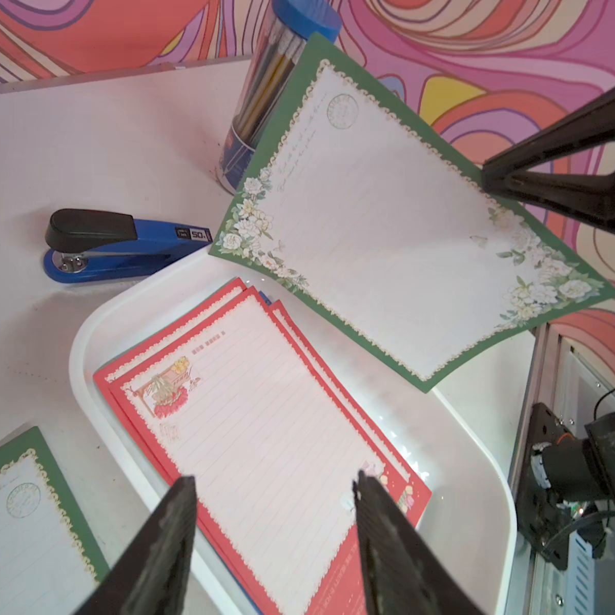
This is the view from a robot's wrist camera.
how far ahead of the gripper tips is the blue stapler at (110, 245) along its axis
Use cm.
22.6 centimetres.
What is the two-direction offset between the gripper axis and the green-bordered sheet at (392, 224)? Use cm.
Right 8.5 centimetres and up 2.4 centimetres.
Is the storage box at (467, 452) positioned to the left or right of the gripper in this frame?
Right.
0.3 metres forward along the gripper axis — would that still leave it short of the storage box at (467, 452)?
Nope.
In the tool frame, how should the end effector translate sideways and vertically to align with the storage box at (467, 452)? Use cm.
Right 18.9 centimetres and down 18.5 centimetres.
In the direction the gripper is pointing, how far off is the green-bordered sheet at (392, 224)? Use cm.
18.2 centimetres.
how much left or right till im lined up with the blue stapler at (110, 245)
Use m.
Left 0.142 metres.
